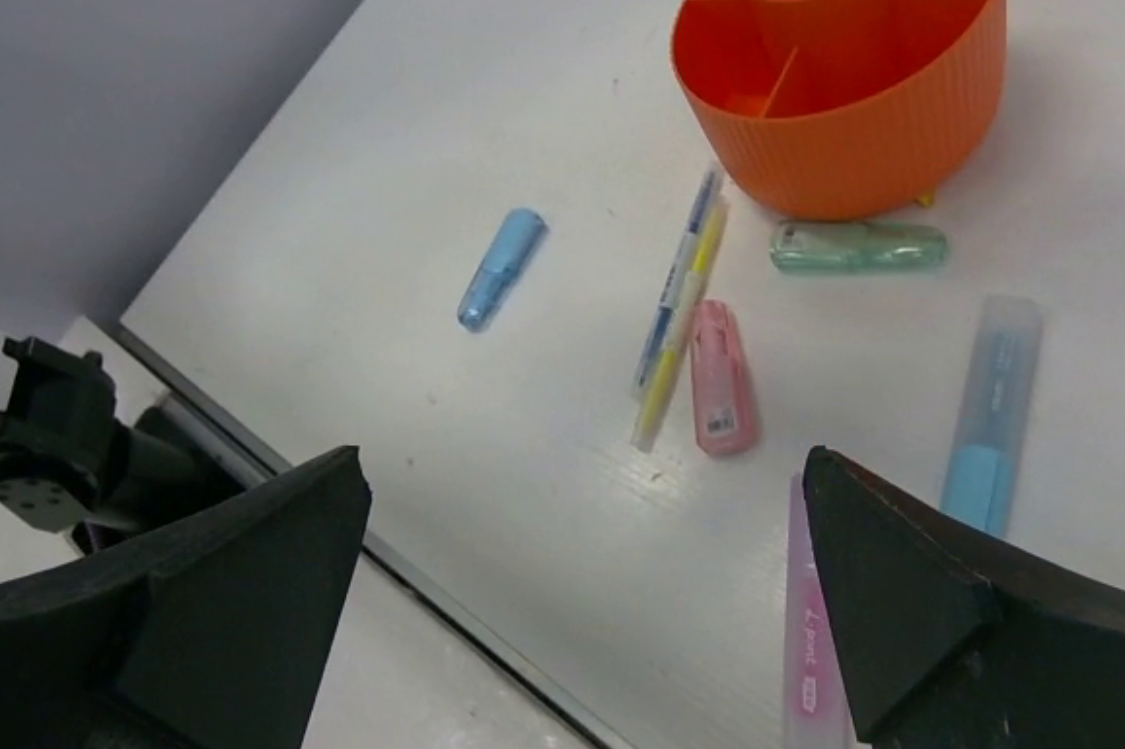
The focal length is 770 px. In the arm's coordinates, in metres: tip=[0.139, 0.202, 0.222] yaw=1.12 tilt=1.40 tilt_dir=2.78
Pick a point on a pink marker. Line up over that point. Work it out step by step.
Pink marker: at (726, 425)
Where the gripper would land: (830, 638)
Gap right in the picture ≈ -0.033 m
Gap up in the picture ≈ 0.097 m
Picture right, in the arm's axes = (cos(yaw), sin(yaw)) = (cos(1.12), sin(1.12)) = (0.436, 0.900)
Picture up, in the arm's axes = (-sin(yaw), cos(yaw)) = (-0.900, 0.436)
Move = gap right × picture right + gap up × picture up = -0.033 × (0.436, 0.900) + 0.097 × (-0.900, 0.436) = (-0.102, 0.013) m
Goal = tip + move = (0.139, 0.202) + (-0.102, 0.013) = (0.037, 0.215) m
Length of the move = √((-0.102)² + 0.013²) = 0.103 m
Lined up before moving (within 0.02 m)? 0.103 ≥ 0.02, so no
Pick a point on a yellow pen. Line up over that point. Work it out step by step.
Yellow pen: at (658, 395)
Where the gripper would land: (830, 638)
Gap right in the picture ≈ -0.070 m
Gap up in the picture ≈ 0.125 m
Picture right, in the arm's axes = (cos(yaw), sin(yaw)) = (cos(1.12), sin(1.12)) = (0.436, 0.900)
Picture up, in the arm's axes = (-sin(yaw), cos(yaw)) = (-0.900, 0.436)
Move = gap right × picture right + gap up × picture up = -0.070 × (0.436, 0.900) + 0.125 × (-0.900, 0.436) = (-0.143, -0.009) m
Goal = tip + move = (0.139, 0.202) + (-0.143, -0.009) = (-0.004, 0.193) m
Length of the move = √((-0.143)² + (-0.009)²) = 0.143 m
Lined up before moving (within 0.02 m)? 0.143 ≥ 0.02, so no
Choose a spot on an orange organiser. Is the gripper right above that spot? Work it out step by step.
Orange organiser: at (814, 65)
Where the gripper would land: (830, 638)
Gap right in the picture ≈ 0.043 m (measured in the arm's xy plane; from this camera angle, the point appears left of the landing spot)
Gap up in the picture ≈ 0.228 m
Picture right, in the arm's axes = (cos(yaw), sin(yaw)) = (cos(1.12), sin(1.12)) = (0.436, 0.900)
Picture up, in the arm's axes = (-sin(yaw), cos(yaw)) = (-0.900, 0.436)
Move = gap right × picture right + gap up × picture up = 0.043 × (0.436, 0.900) + 0.228 × (-0.900, 0.436) = (-0.186, 0.138) m
Goal = tip + move = (0.139, 0.202) + (-0.186, 0.138) = (-0.047, 0.340) m
Length of the move = √((-0.186)² + 0.138²) = 0.232 m
Lined up (within 0.02 m)? 0.232 ≥ 0.02, so no
